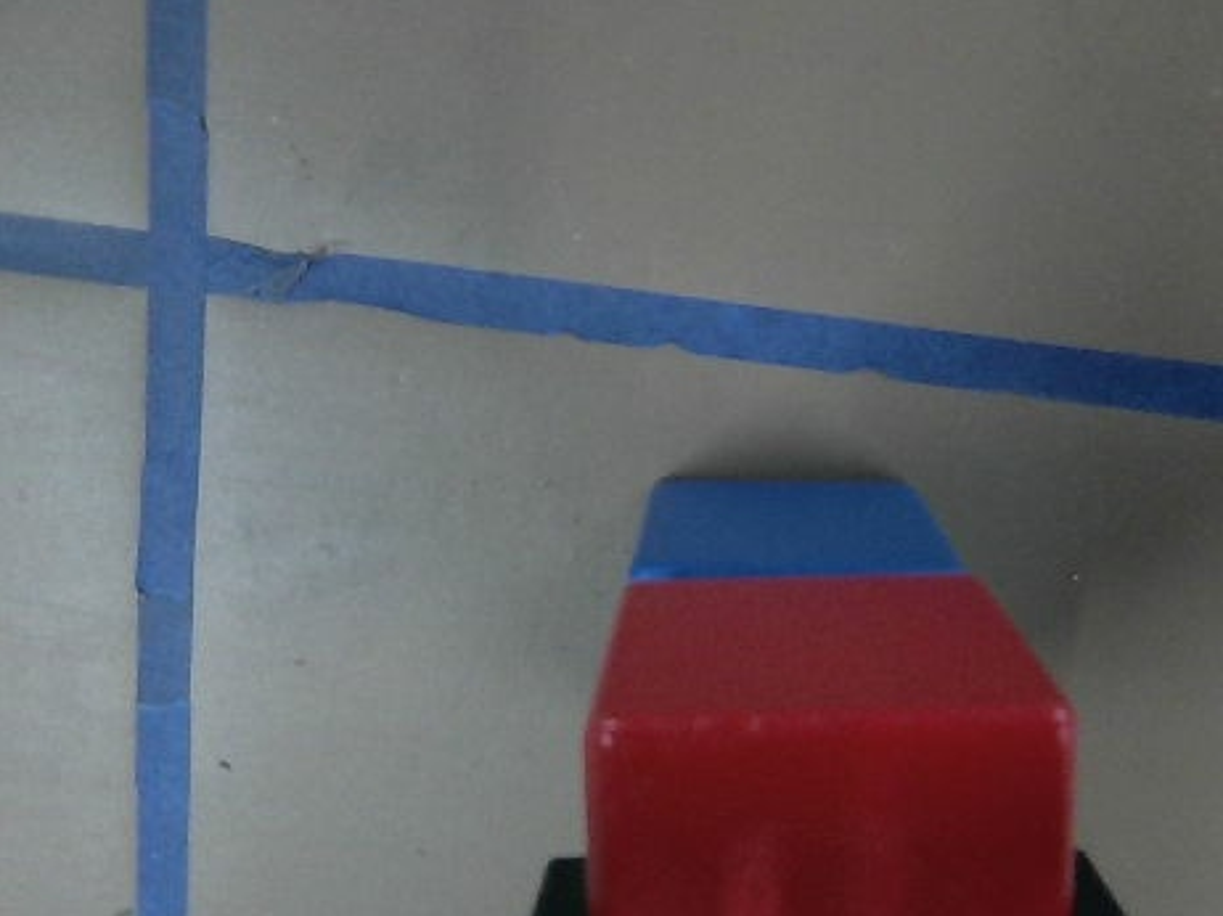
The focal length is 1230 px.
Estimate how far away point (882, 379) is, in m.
0.219
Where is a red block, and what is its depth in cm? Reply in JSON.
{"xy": [832, 755], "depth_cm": 12.6}
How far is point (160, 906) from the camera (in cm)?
24.5
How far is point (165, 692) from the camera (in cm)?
23.4
